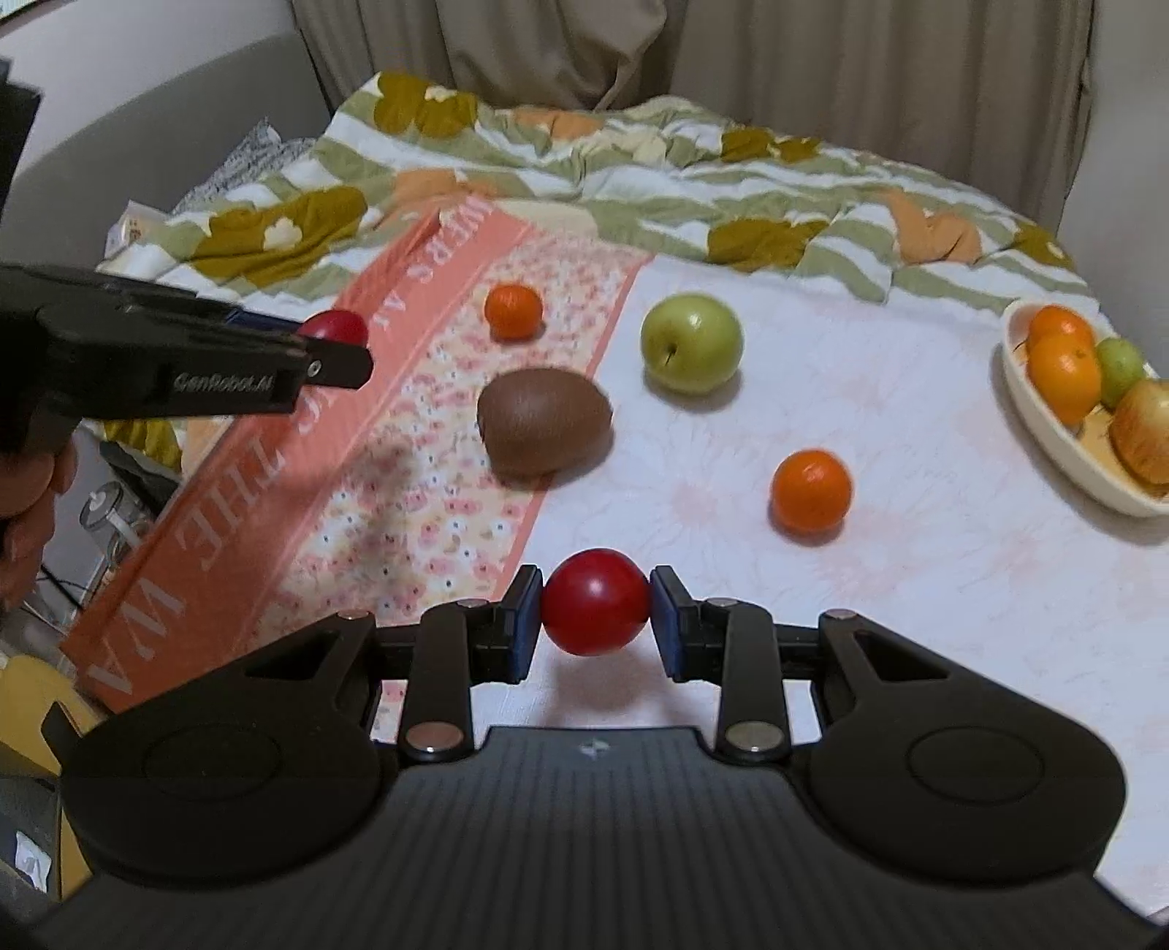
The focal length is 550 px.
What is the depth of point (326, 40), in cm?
110.6
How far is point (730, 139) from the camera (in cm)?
100.1
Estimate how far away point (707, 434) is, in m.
0.276
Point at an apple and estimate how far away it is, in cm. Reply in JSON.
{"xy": [692, 337], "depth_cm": 26.5}
